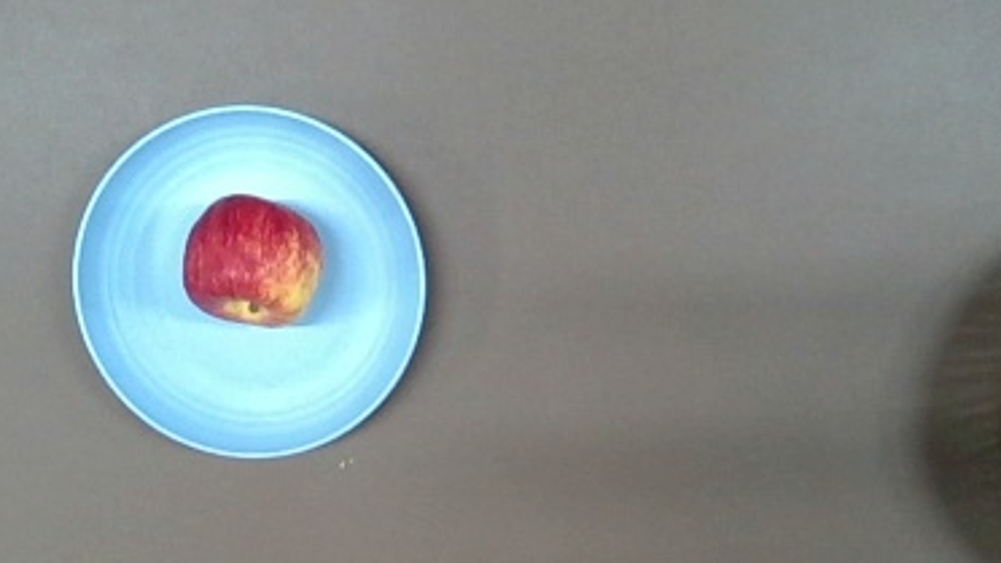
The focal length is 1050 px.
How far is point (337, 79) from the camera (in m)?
0.589
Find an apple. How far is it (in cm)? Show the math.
Position in the image: (251, 254)
Edges: (185, 247), (320, 274)
Size in pixels = √((320 − 185)² + (274 − 247)²) = 138 px
True size ≈ 7.1 cm
Distance from the camera = focal length × true size ÷ size in pixels = 1050 × 7.1 ÷ 138 = 54.0 cm
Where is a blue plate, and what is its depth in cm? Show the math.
Position in the image: (230, 389)
Edges: (73, 281), (423, 281)
Size in pixels = 423 − 73 = 350 px
True size ≈ 19.8 cm
Distance from the camera = focal length × true size ÷ size in pixels = 1050 × 19.8 ÷ 350 = 59.4 cm
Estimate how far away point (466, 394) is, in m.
0.623
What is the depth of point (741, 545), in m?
0.641
